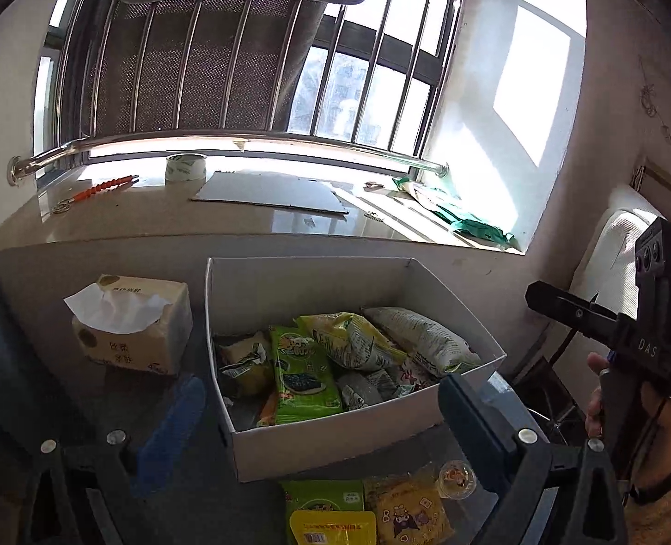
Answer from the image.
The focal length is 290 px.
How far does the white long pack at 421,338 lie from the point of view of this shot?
The white long pack at 421,338 sits about 31.9cm away.
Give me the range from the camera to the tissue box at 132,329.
About 21.4cm.
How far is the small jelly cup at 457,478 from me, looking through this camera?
Looks like 21.5cm.
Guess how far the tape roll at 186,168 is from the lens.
Its depth is about 50.8cm.
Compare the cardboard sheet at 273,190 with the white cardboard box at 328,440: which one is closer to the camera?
I'd say the white cardboard box.
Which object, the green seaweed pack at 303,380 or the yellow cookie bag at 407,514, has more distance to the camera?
Farther: the green seaweed pack
